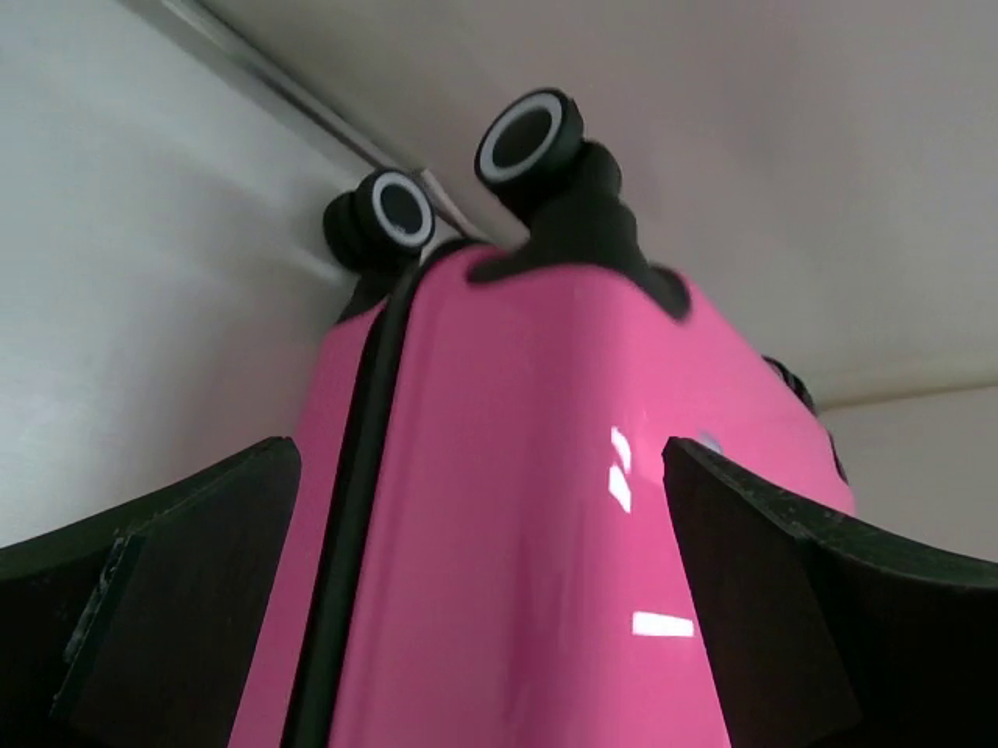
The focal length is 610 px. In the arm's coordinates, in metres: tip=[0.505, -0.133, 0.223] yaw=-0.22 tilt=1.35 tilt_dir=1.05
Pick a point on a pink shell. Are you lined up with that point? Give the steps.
Pink shell: at (515, 515)
Going straight down, the gripper lands at: (125, 506)
Error right in the picture ≈ 0.035 m
Error up in the picture ≈ -0.013 m
Picture right, in the arm's axes = (cos(yaw), sin(yaw)) = (cos(-0.22), sin(-0.22)) = (0.976, -0.218)
Picture up, in the arm's axes = (-sin(yaw), cos(yaw)) = (0.218, 0.976)
Move = error right · picture right + error up · picture up = 0.035 · (0.976, -0.218) + (-0.013) · (0.218, 0.976) = (0.031, -0.020) m
Goal = tip + move = (0.505, -0.133) + (0.031, -0.020) = (0.536, -0.153) m
Length of the move = √(0.031² + (-0.020)²) = 0.037 m
Lined up (within 0.02 m)? 0.037 ≥ 0.02, so no
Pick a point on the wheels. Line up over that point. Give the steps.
Wheels: at (530, 137)
Going straight down, the gripper lands at: (125, 506)
Error right in the picture ≈ 0.067 m
Error up in the picture ≈ 0.150 m
Picture right, in the arm's axes = (cos(yaw), sin(yaw)) = (cos(-0.22), sin(-0.22)) = (0.976, -0.218)
Picture up, in the arm's axes = (-sin(yaw), cos(yaw)) = (0.218, 0.976)
Move = error right · picture right + error up · picture up = 0.067 · (0.976, -0.218) + 0.150 · (0.218, 0.976) = (0.098, 0.132) m
Goal = tip + move = (0.505, -0.133) + (0.098, 0.132) = (0.603, -0.001) m
Length of the move = √(0.098² + 0.132²) = 0.164 m
Already lined up (within 0.02 m)? 0.164 ≥ 0.02, so no
